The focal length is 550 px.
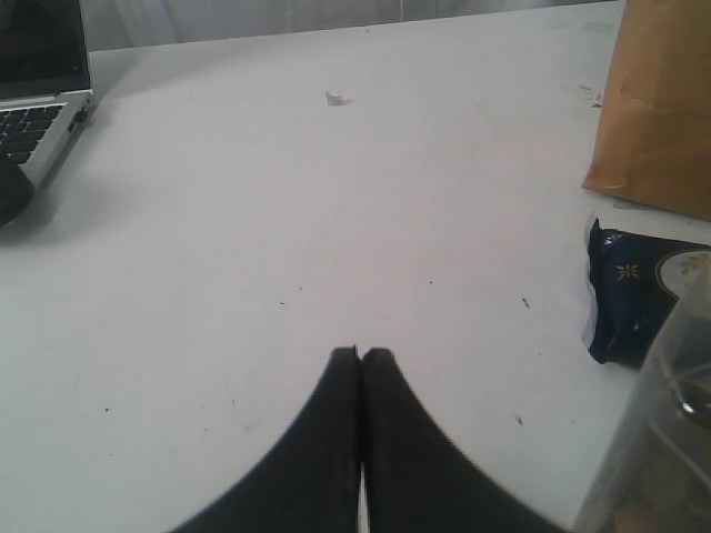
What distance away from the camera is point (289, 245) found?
364 millimetres

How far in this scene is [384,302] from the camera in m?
0.317

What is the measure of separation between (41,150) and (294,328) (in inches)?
12.02

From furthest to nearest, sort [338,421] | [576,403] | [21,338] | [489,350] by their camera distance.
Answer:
[21,338] → [489,350] → [576,403] → [338,421]

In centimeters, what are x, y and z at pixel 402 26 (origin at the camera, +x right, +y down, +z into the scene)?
(6.0, -26.6, 67.9)

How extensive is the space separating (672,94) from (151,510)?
13.28 inches

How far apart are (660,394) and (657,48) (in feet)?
0.772

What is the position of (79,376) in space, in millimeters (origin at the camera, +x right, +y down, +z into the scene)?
(-146, 72, 293)

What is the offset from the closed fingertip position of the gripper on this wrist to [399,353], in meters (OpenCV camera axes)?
(0.022, 0.027, 0.168)

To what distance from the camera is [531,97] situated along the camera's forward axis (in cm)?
50.5

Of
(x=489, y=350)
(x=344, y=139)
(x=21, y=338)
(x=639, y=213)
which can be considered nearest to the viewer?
(x=489, y=350)

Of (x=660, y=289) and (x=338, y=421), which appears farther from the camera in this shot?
(x=660, y=289)

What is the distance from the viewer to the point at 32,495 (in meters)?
0.243

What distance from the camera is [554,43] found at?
0.597 m

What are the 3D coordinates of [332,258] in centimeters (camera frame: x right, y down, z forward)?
(-1.4, 1.1, 35.1)

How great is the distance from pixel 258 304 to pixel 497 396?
144 mm

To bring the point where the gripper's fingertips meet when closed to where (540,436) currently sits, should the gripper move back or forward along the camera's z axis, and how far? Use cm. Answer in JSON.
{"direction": "forward", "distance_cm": 12.6}

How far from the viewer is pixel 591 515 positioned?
0.209 meters

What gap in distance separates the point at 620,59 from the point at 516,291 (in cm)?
15.7

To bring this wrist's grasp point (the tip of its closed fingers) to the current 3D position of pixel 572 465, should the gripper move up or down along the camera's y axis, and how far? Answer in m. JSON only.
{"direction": "down", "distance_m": 0.064}

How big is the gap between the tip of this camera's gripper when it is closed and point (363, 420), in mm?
31

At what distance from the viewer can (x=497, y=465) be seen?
23.7 cm

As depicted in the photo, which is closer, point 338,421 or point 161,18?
point 338,421

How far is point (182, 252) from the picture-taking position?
1.201 ft

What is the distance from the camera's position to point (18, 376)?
0.296 meters

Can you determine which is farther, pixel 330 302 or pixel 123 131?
pixel 123 131

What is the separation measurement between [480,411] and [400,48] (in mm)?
474
